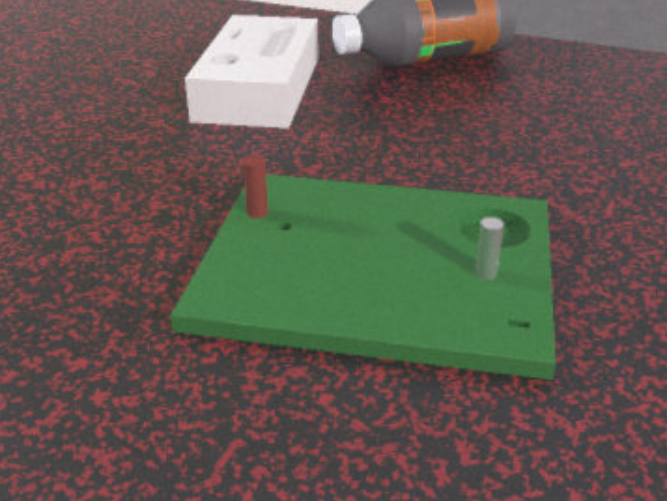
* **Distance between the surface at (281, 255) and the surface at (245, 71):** 20.1 cm
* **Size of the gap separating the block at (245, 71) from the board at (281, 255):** 8.7 cm
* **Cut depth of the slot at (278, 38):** 0.6 cm
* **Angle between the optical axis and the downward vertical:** 56 degrees
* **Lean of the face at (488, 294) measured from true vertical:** 90 degrees
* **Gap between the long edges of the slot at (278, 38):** 2.2 cm
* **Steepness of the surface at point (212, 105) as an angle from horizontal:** 90 degrees
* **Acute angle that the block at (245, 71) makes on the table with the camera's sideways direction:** 82 degrees
